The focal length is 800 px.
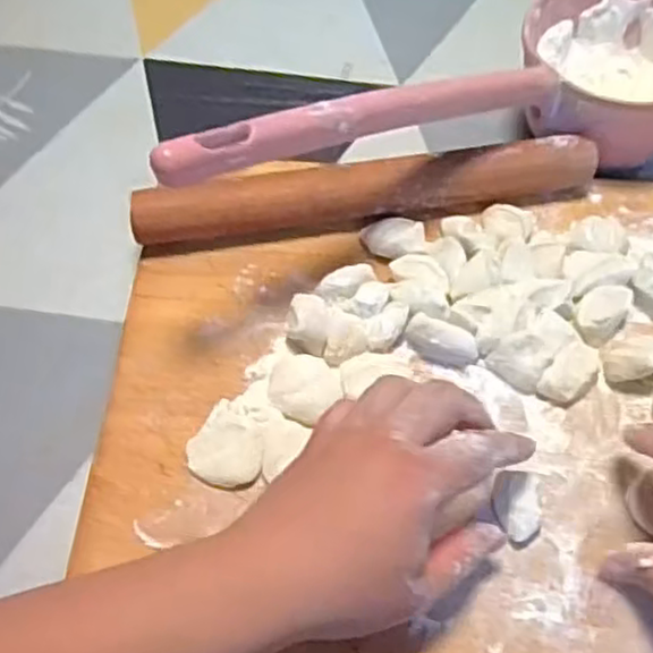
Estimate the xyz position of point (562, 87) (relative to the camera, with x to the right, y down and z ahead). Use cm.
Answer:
(13.7, -13.5, 47.5)

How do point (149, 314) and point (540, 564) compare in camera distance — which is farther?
point (149, 314)

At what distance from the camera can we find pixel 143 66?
1.941 ft

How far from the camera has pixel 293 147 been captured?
15.07 inches

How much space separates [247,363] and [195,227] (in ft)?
0.285

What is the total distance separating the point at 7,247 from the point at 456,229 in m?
0.276

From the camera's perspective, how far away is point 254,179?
1.479ft

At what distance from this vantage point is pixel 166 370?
16.84 inches

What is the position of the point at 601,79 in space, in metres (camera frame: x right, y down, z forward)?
(0.184, -0.162, 0.549)

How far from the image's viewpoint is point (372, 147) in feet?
1.781

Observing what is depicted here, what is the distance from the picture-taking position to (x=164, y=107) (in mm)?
569

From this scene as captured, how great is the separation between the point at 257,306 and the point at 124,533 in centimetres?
14.7

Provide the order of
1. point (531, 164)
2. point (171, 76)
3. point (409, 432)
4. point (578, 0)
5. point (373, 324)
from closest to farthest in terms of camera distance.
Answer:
point (409, 432), point (373, 324), point (531, 164), point (578, 0), point (171, 76)

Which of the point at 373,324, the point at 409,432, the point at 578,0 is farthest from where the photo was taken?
the point at 578,0

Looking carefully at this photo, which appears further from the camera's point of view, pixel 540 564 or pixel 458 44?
pixel 458 44

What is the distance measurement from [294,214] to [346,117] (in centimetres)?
8.8

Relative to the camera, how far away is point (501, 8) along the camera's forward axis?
625 mm

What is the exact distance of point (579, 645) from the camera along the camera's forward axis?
1.130ft

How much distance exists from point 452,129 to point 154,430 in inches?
11.23

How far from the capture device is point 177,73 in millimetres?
592

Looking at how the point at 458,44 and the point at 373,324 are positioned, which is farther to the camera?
the point at 458,44

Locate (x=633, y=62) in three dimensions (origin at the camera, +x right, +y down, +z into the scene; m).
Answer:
(0.206, -0.174, 0.552)

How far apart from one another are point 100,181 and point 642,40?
14.48 inches
